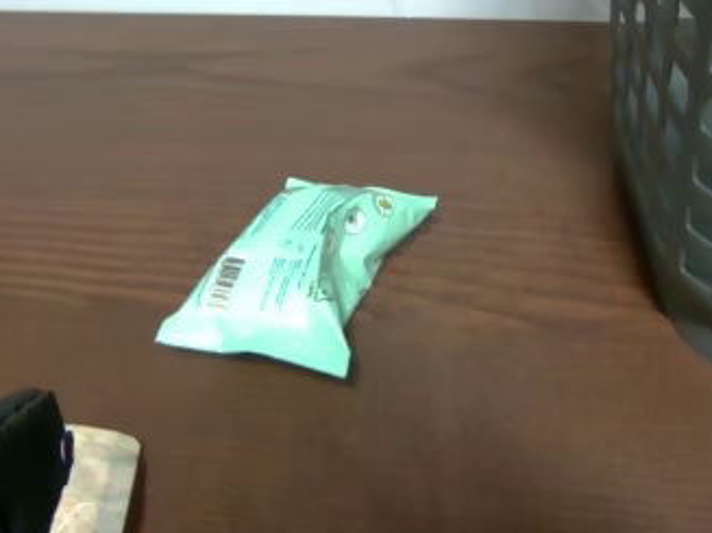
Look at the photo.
depth of the teal packet (cm): 29.3
the teal packet lateral offset (cm; count left as positive): 5.2
